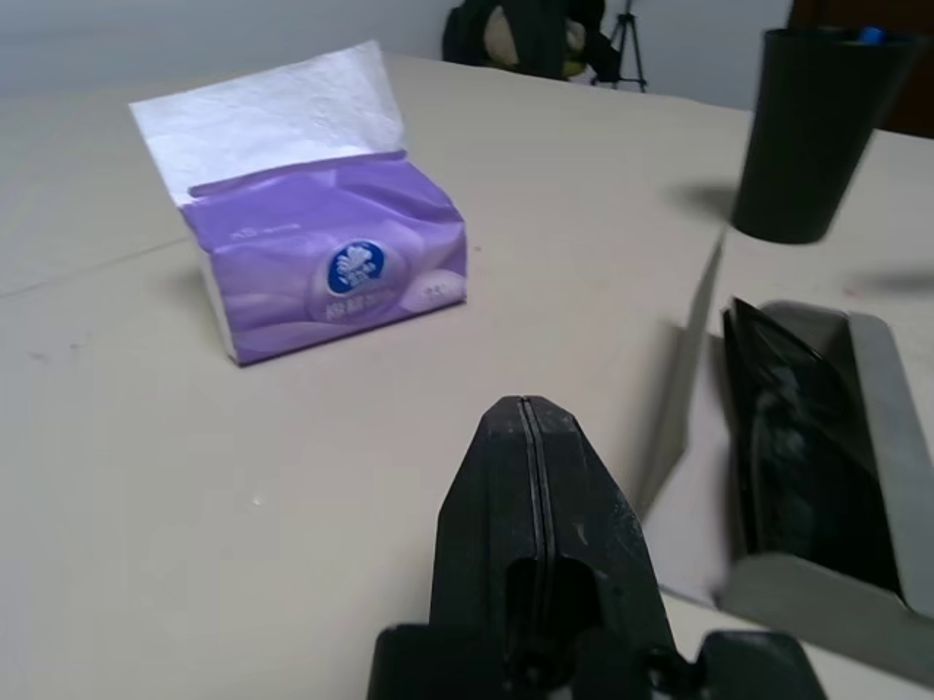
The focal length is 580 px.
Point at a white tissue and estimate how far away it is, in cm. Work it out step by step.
Position in the image: (323, 108)
Edge pixels: (154, 156), (391, 93)
Size in pixels = √((391 − 154)² + (156 − 93)²) = 245 px
True size ≈ 11.1 cm
Distance = focal length × true size / size in pixels = 580 × 11.1 / 245 = 26.3 cm
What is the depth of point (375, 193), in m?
0.270
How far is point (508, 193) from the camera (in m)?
0.445
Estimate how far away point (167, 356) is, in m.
0.263
